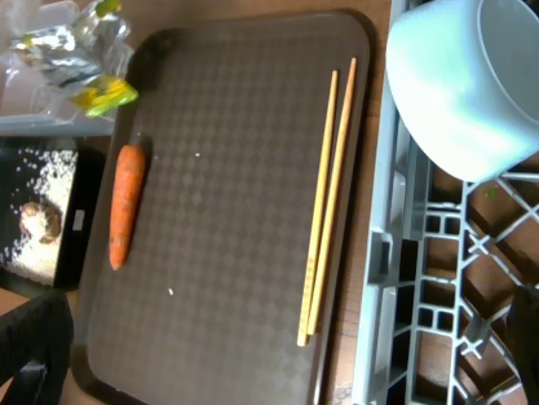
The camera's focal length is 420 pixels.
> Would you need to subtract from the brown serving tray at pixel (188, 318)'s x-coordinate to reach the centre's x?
No
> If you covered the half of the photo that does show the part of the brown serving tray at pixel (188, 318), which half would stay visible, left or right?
Right
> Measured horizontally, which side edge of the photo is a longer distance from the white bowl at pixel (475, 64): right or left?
Left
